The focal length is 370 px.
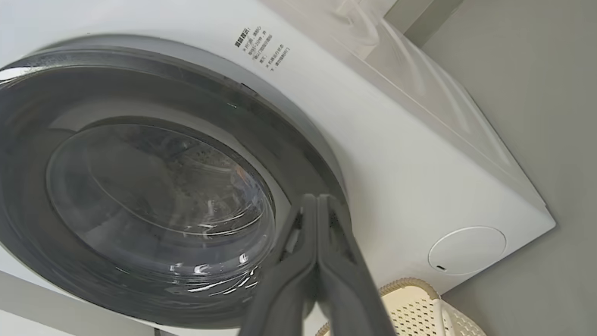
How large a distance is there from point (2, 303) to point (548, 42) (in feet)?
5.694

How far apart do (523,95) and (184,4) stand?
606mm

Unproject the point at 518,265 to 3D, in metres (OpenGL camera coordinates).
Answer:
(0.310, -0.137, -0.519)

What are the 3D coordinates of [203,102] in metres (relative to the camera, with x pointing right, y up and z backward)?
(-0.084, 0.058, -0.327)

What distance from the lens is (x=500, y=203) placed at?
0.449m

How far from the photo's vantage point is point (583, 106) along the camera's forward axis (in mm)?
539

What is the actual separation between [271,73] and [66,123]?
216 millimetres

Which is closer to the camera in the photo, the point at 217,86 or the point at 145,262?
the point at 217,86

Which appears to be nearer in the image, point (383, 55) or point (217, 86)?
point (217, 86)

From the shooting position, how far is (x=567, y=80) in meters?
0.586

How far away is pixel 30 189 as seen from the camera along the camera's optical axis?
439 millimetres

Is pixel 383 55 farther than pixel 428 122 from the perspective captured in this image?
Yes

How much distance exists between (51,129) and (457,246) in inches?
19.86

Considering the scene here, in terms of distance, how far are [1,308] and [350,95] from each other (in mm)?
1485

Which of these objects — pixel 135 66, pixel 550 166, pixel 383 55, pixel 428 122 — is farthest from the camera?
pixel 550 166

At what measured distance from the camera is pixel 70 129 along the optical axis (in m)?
0.384

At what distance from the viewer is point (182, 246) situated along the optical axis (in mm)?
580

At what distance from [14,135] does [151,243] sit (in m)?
0.252

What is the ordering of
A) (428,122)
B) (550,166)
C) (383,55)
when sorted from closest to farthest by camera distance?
(428,122) < (383,55) < (550,166)

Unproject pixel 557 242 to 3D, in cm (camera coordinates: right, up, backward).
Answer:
(34.4, -9.9, -48.5)

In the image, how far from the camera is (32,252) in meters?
0.488

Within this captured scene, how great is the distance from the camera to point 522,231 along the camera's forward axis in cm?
47.9

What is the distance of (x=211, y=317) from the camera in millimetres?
579
